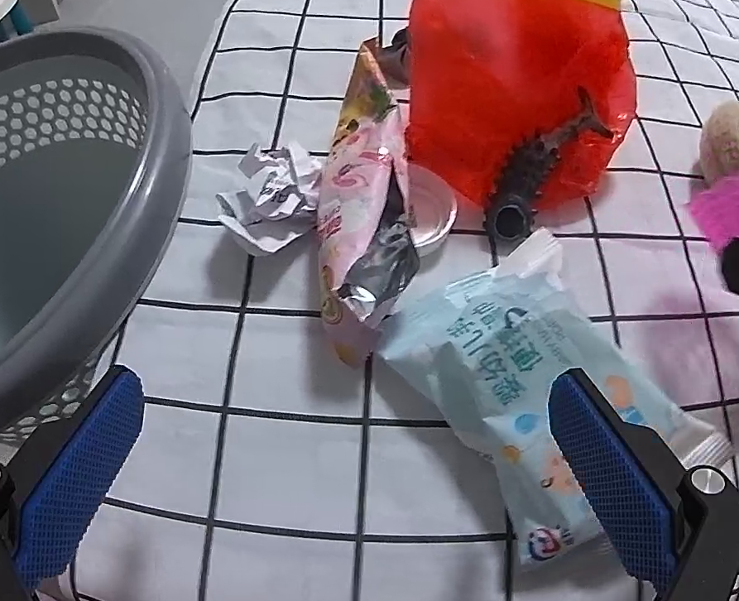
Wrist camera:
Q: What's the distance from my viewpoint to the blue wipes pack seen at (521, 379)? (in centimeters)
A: 14.0 cm
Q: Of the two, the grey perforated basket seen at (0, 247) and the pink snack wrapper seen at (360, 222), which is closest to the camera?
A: the pink snack wrapper
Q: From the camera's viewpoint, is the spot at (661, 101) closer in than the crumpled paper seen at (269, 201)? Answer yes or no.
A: no
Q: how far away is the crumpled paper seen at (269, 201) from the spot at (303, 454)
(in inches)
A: 3.6 in
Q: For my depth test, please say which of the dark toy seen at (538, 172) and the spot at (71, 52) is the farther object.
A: the spot at (71, 52)
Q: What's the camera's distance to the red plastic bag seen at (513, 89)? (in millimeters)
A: 173 mm
